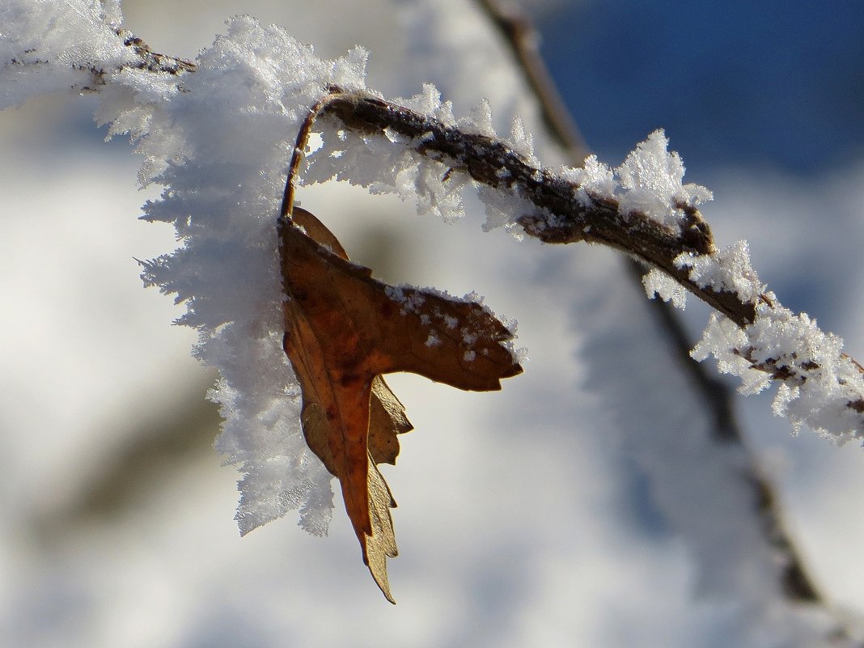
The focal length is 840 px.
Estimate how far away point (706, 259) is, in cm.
8.5
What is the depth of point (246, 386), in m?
0.083
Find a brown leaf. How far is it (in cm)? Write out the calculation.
Location: (358, 357)
Endpoints: (307, 212), (390, 599)
Apparent size = √((390 - 307)² + (599 - 212)²) = 396 px
Physical size ≈ 3.7 cm
Distance = focal length · physical size / apparent size = 840 · 3.7 / 396 = 7.8 cm
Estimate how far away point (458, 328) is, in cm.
7.7
